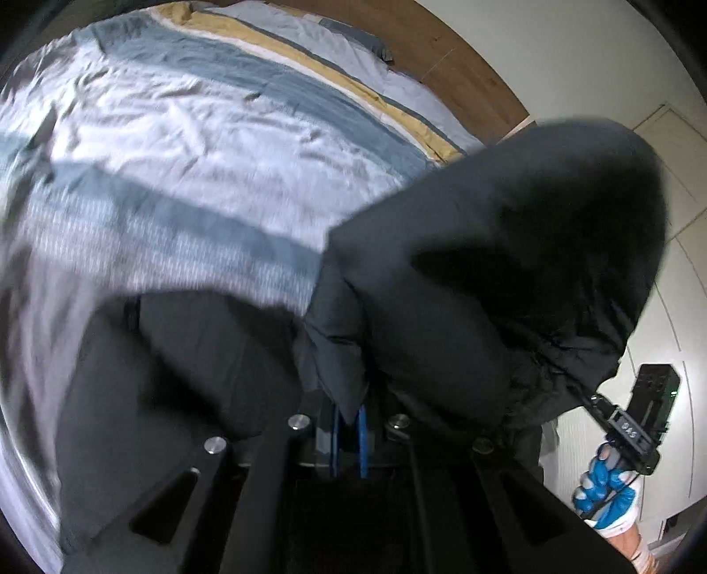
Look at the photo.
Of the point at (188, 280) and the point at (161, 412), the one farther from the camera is the point at (188, 280).
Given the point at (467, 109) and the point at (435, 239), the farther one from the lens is the point at (467, 109).
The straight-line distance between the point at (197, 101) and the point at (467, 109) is 126 centimeters.
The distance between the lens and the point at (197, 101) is 28 centimeters.
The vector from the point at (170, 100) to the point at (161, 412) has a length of 41 centimeters.
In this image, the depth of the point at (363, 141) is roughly 51 centimeters.
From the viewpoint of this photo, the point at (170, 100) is 25 centimeters away.
